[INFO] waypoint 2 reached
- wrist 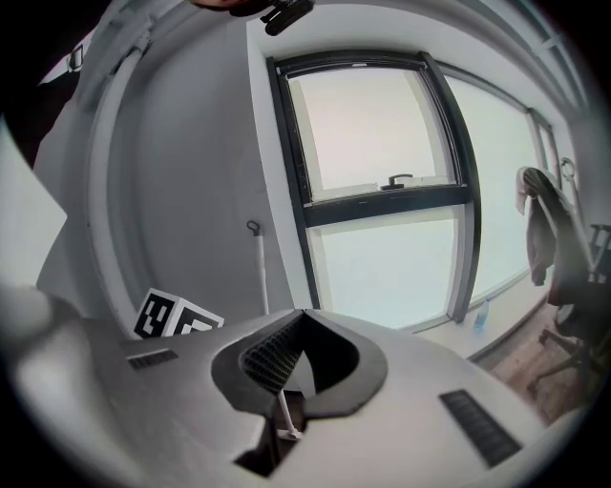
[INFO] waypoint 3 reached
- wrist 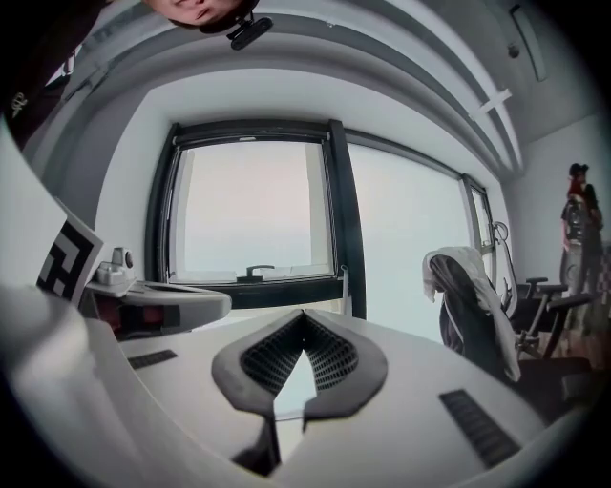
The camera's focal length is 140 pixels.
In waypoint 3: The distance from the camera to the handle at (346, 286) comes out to 59cm.
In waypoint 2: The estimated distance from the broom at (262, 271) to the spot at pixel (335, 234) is 42cm.
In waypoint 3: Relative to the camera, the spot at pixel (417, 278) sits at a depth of 81cm.
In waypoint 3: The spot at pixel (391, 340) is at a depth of 6cm.
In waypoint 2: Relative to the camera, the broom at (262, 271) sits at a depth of 36cm.
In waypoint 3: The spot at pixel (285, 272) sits 65cm from the camera.
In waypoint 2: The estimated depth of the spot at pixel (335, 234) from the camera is 67cm.
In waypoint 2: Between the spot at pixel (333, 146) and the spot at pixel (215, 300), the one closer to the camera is the spot at pixel (215, 300).
